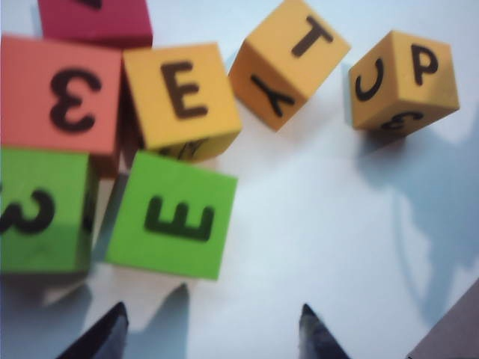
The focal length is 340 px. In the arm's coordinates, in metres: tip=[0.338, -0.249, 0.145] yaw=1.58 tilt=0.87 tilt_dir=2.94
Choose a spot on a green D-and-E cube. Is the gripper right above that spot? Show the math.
Green D-and-E cube: pixel (170, 229)
Spot straight below the gripper: (181, 306)
Offset right in the picture ≈ -0.012 m
Offset up in the picture ≈ 0.034 m
Picture right, in the arm's axes = (cos(yaw), sin(yaw)) = (cos(1.58), sin(1.58)) = (-0.009, 1.000)
Picture up, in the arm's axes = (-sin(yaw), cos(yaw)) = (-1.000, -0.009)
Move = offset right × picture right + offset up × picture up = -0.012 × (-0.009, 1.000) + 0.034 × (-1.000, -0.009) = (-0.034, -0.012) m
Target = tip + move = (0.338, -0.249) + (-0.034, -0.012) = (0.304, -0.261) m
Length of the move = √((-0.034)² + (-0.012)²) = 0.036 m
Lined up (within 0.02 m)? 0.036 ≥ 0.02, so no
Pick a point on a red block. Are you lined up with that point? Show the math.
Red block: pixel (107, 22)
Spot straight below the gripper: (181, 306)
Offset right in the picture ≈ -0.052 m
Offset up in the picture ≈ 0.131 m
Picture right, in the arm's axes = (cos(yaw), sin(yaw)) = (cos(1.58), sin(1.58)) = (-0.009, 1.000)
Picture up, in the arm's axes = (-sin(yaw), cos(yaw)) = (-1.000, -0.009)
Move = offset right × picture right + offset up × picture up = -0.052 × (-0.009, 1.000) + 0.131 × (-1.000, -0.009) = (-0.131, -0.053) m
Target = tip + move = (0.338, -0.249) + (-0.131, -0.053) = (0.207, -0.302) m
Length of the move = √((-0.131)² + (-0.053)²) = 0.141 m
Lined up (within 0.02 m)? 0.141 ≥ 0.02, so no
